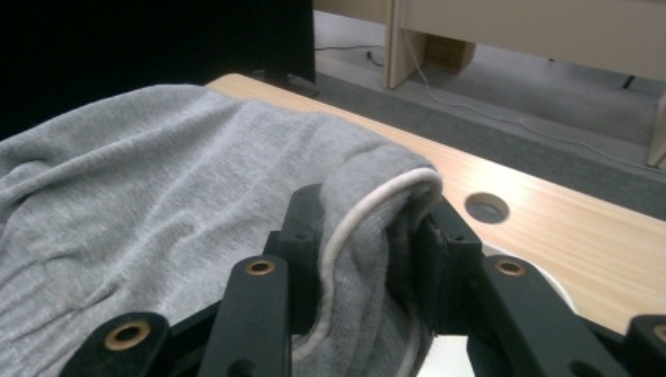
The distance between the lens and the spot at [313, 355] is 7.3 cm.
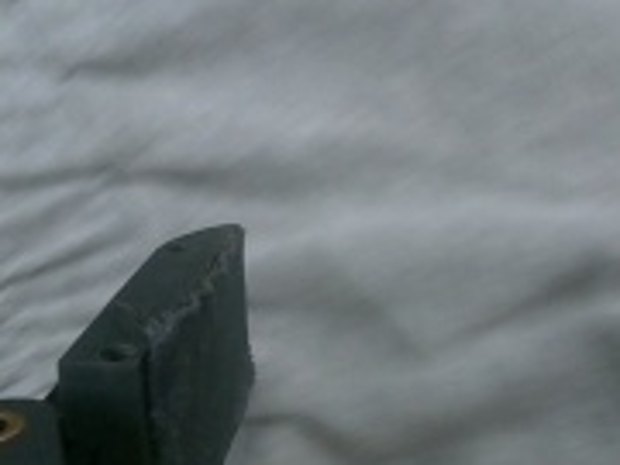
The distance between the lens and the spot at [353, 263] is 15.6 cm.
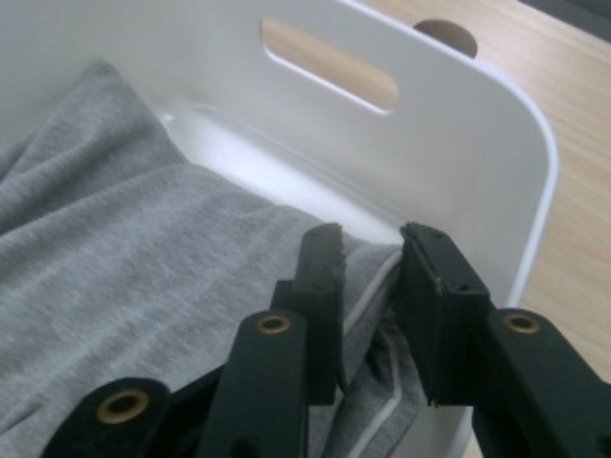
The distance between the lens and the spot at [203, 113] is 25.2 cm.
